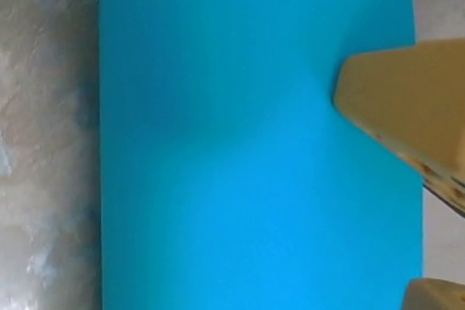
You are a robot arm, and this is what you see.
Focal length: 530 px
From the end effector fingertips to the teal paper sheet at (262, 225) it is 42 mm.
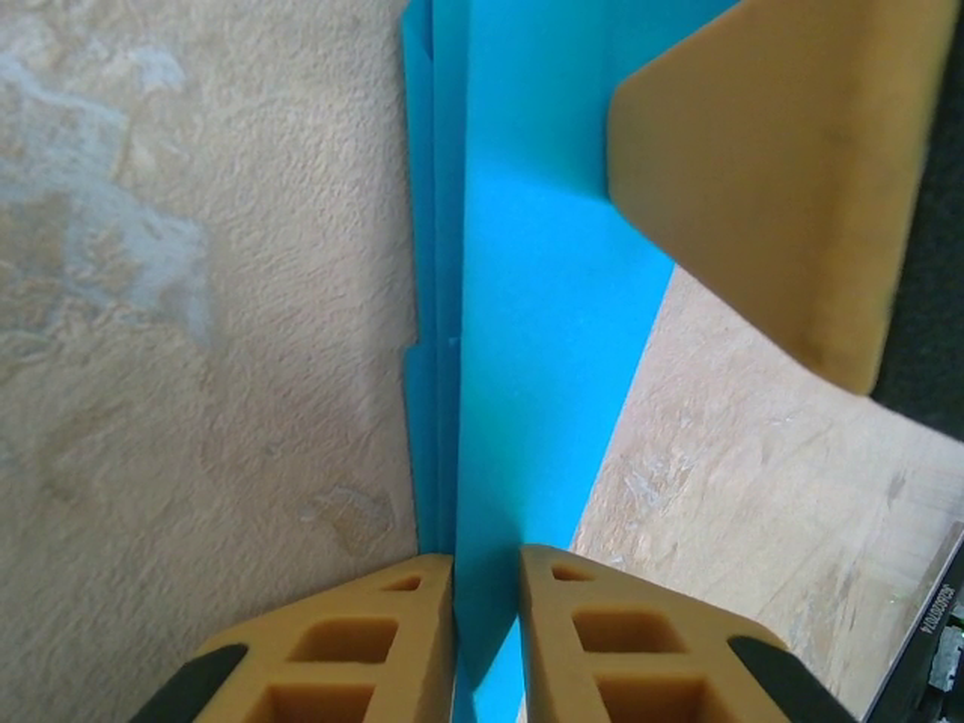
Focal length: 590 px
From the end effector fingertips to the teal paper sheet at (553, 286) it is 47 mm.
